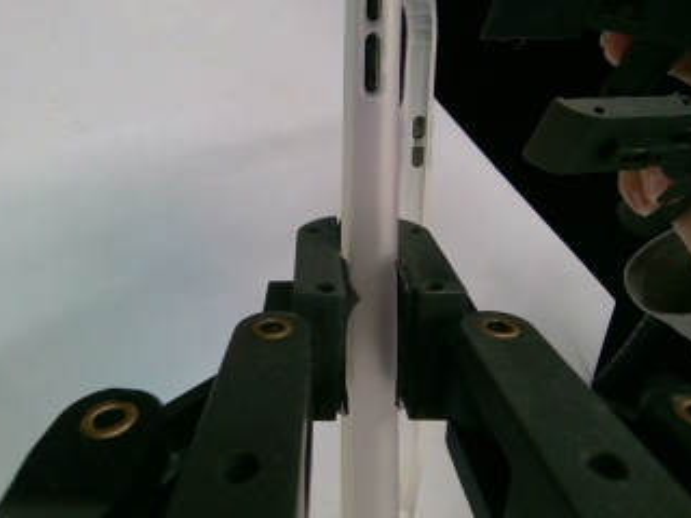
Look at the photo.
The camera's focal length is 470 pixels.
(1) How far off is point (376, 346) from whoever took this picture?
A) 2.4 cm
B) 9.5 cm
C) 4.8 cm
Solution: B
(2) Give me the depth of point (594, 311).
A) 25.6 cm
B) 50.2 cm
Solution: B
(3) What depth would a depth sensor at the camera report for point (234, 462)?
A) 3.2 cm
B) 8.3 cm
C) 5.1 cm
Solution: C
